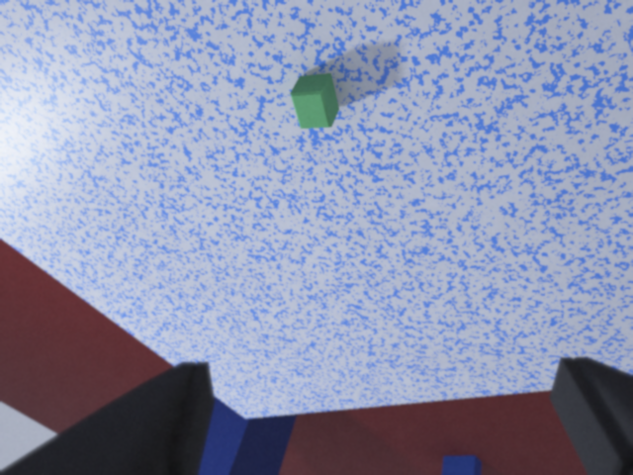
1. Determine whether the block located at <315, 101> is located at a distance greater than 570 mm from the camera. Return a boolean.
False
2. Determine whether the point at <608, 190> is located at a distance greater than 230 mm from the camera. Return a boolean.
True
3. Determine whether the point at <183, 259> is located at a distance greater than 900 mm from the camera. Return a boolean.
False
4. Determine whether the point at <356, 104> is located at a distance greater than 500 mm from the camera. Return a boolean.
False
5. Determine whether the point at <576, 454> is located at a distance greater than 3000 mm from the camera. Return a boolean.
False
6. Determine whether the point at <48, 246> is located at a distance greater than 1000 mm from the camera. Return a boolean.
False
